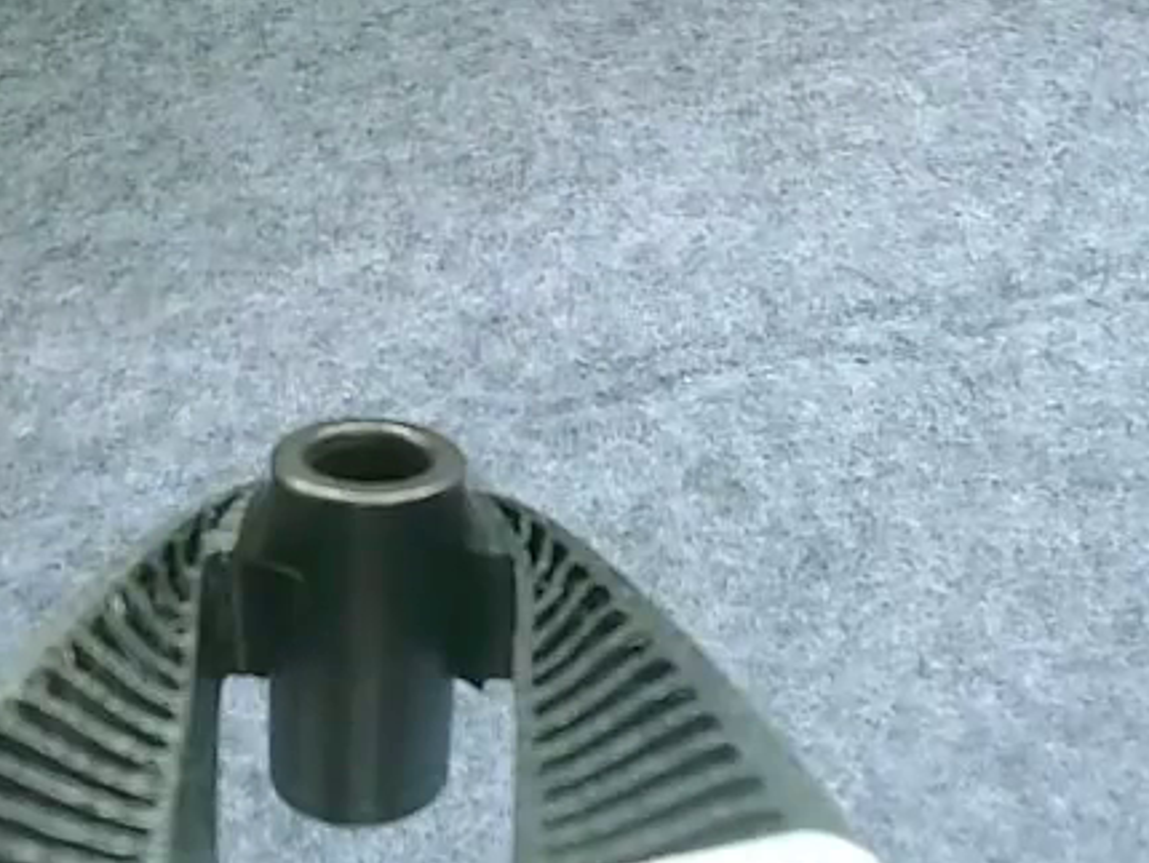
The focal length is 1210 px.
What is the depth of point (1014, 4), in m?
0.28
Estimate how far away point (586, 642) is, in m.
0.10
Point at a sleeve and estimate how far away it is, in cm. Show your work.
Pixel: (362, 655)
Opposite edges: (371, 420), (371, 824)
Size in pixels = 824 - 420 = 404 px
Real size ≈ 3.9 cm
Depth = focal length · real size / size in pixels = 1210 · 3.9 / 404 = 11.7 cm
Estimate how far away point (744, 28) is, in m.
0.28
